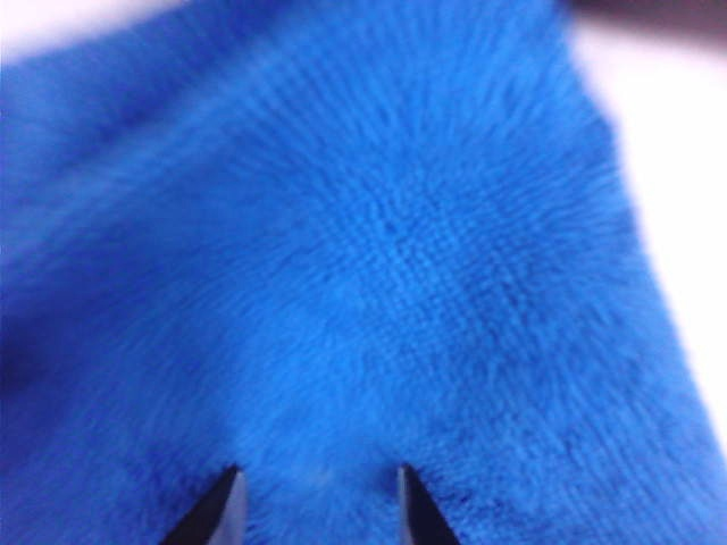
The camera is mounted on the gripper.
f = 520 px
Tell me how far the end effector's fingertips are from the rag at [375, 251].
roughly 1.9 inches

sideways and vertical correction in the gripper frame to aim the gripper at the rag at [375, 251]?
right by 0.4 inches and up by 1.0 inches

